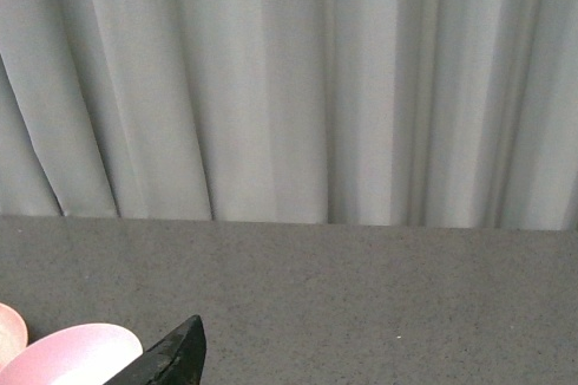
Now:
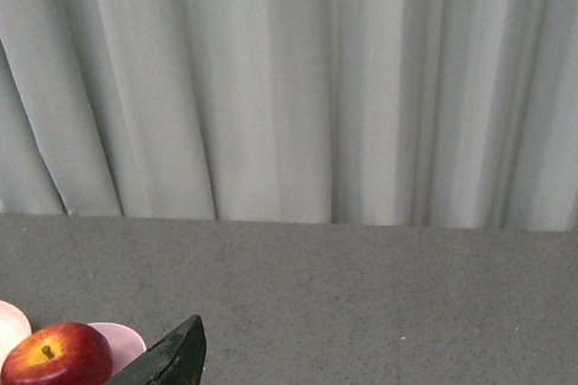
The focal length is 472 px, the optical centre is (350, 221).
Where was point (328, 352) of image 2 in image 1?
[324, 352]
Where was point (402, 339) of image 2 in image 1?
[398, 338]
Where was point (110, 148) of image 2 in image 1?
[106, 149]
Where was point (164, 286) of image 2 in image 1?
[161, 287]
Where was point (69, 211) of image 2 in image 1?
[65, 213]
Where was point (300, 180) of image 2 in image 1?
[296, 180]
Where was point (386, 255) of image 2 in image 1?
[382, 255]
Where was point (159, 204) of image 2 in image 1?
[156, 205]
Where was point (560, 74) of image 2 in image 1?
[555, 74]
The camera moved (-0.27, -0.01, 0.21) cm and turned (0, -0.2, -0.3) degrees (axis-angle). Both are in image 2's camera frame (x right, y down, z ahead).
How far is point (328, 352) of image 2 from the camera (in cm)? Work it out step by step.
Match in image 1: (324, 352)
Lens distortion: small
Without the rotation = (324, 352) rotated by (0, 0.2, 0.3) degrees = (325, 352)
Shift in x = 325 - 328 = -3 px, too small to triangulate
Depth by eye ≈ 47.8 cm
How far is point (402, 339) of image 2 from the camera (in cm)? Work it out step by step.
Match in image 1: (398, 338)
Lens distortion: small
Without the rotation = (398, 338) rotated by (0, 0.2, 0.3) degrees = (399, 338)
Shift in x = 399 - 402 = -3 px, too small to triangulate
Depth by eye ≈ 49.2 cm
